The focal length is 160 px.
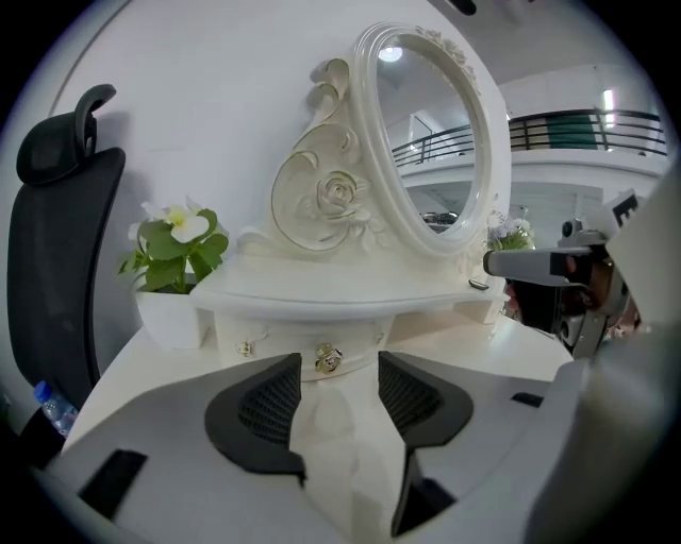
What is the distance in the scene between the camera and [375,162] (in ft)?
0.698

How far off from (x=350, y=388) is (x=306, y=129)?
0.322 metres

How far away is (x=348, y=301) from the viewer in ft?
0.372

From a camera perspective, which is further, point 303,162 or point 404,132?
point 404,132

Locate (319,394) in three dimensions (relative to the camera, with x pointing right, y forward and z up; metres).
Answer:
(-0.018, 0.125, -0.113)

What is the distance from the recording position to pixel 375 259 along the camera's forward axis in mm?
278

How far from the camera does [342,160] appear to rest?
0.206 metres

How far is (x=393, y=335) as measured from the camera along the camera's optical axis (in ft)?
0.778

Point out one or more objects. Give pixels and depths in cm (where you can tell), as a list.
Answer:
- gold knob [327, 359]: 13.3 cm
- oval mirror [427, 139]
- black chair [52, 244]

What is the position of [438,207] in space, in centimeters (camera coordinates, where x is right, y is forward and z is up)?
(260.8, 366.1, 167.7)

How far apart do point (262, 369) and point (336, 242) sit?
0.195 metres

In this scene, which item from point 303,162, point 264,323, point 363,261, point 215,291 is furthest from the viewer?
point 363,261

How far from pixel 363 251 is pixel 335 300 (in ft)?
0.548

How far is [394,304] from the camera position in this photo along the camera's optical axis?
132 mm

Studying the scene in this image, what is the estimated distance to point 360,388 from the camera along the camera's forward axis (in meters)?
0.139

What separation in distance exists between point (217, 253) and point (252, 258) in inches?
2.23

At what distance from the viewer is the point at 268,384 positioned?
0.063 metres

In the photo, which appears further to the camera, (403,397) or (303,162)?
(303,162)
